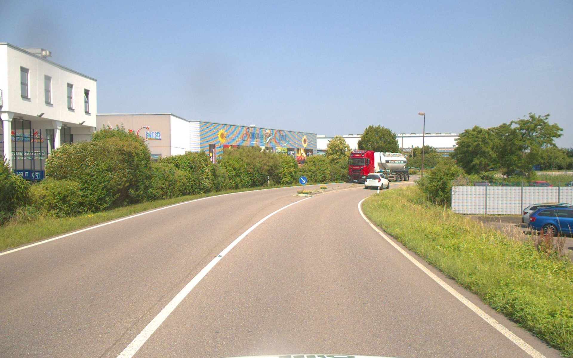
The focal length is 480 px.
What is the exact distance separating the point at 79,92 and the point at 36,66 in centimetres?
721

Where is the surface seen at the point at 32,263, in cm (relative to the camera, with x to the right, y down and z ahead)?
(-426, 137, 792)

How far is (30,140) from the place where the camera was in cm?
4825

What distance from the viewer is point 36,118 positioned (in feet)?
125

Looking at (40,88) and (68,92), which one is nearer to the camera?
(40,88)

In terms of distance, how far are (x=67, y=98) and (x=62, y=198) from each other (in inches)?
1235

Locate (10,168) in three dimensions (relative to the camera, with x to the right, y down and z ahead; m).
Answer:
(-7.05, -0.19, 12.12)

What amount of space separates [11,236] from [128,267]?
4166mm

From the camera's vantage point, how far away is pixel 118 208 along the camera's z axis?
63.0ft

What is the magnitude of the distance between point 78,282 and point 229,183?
1209 inches

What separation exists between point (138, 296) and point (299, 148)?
7010cm

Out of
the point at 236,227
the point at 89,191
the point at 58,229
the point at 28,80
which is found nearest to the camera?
the point at 58,229

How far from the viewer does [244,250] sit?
32.2 feet

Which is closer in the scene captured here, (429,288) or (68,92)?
(429,288)

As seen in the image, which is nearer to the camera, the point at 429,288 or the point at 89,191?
the point at 429,288

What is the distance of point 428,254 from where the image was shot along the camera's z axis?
30.8 ft

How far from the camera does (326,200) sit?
2980 cm

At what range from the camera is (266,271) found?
784 centimetres

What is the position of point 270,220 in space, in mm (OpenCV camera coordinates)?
(-695, 1446, 16281)

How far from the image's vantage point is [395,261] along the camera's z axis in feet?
29.4

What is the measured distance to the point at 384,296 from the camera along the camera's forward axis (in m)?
6.35

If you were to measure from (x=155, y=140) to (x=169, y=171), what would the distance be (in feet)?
78.2

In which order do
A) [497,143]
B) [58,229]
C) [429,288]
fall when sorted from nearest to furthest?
[429,288] → [58,229] → [497,143]
